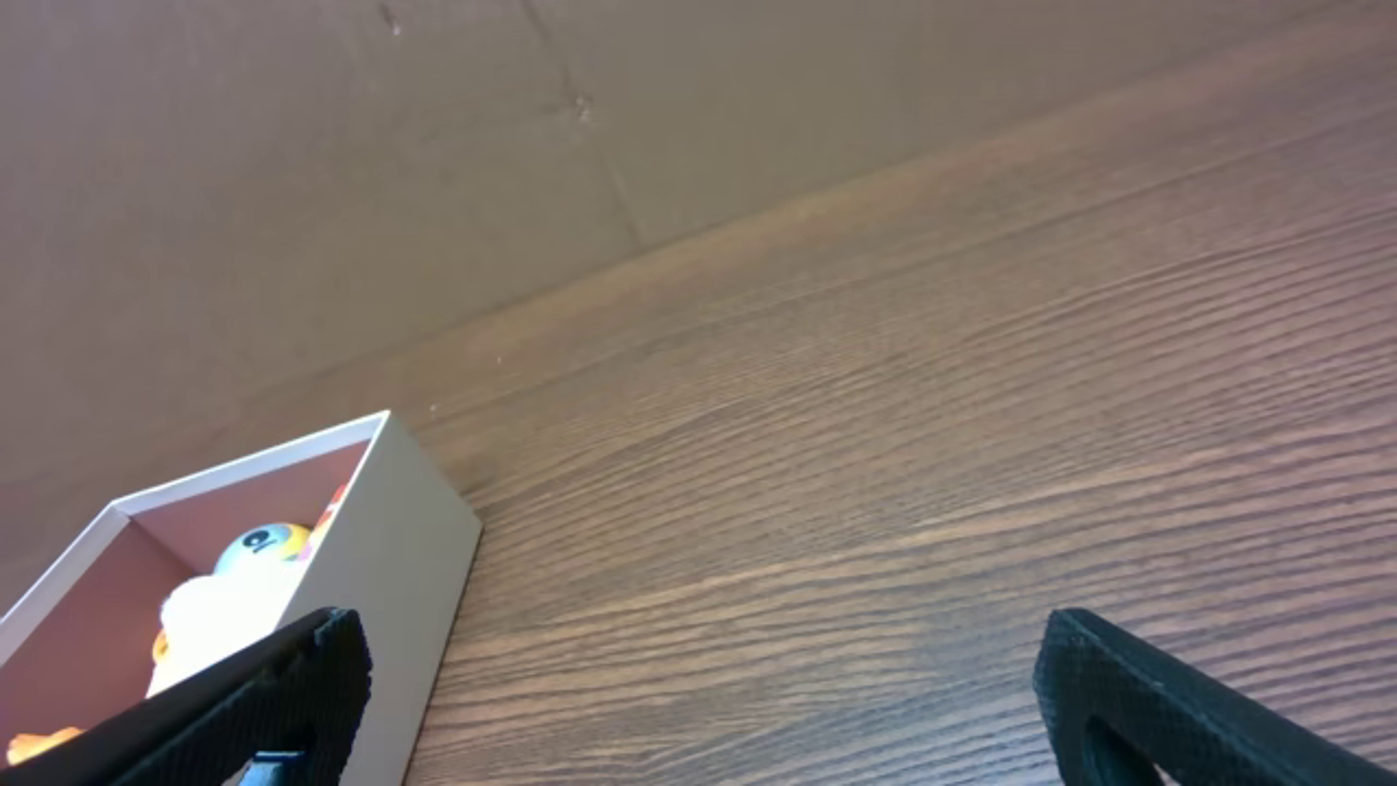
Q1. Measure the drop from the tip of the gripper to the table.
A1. 16 cm

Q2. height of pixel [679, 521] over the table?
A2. 0 cm

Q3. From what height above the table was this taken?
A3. 24 cm

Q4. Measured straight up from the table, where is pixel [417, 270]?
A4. 6 cm

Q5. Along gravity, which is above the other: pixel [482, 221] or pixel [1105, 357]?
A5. pixel [482, 221]

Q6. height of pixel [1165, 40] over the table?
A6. 2 cm

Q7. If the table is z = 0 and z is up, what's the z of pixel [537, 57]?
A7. 18 cm

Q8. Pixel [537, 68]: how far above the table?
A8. 17 cm

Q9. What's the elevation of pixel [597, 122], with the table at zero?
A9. 12 cm

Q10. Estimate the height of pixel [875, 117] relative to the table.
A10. 4 cm

